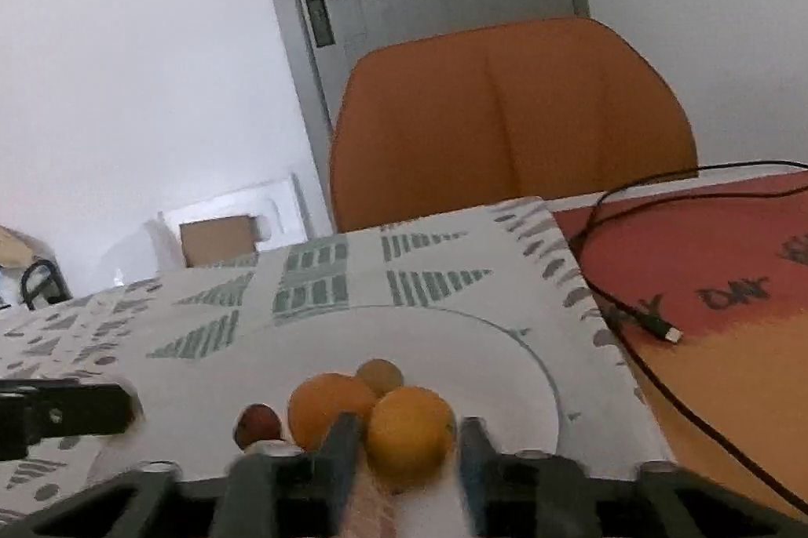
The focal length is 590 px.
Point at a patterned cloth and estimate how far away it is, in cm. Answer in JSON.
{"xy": [499, 263], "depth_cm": 42.4}
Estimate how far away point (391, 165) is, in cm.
73.7
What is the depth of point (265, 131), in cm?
170.1
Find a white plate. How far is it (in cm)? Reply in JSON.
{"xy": [465, 358], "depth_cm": 27.6}
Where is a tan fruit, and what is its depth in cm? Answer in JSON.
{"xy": [378, 372], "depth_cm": 28.7}
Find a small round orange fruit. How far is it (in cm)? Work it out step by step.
Pixel: (320, 398)
Edge pixels: (289, 428), (366, 384)
Span in the image = sqrt((366 - 289)^2 + (428 - 384)^2) = 89 px
Physical span: about 4.1 cm
Distance from the camera = focal length * physical span / span in the image = 590 * 4.1 / 89 = 27.2 cm
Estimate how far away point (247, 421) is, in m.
0.28
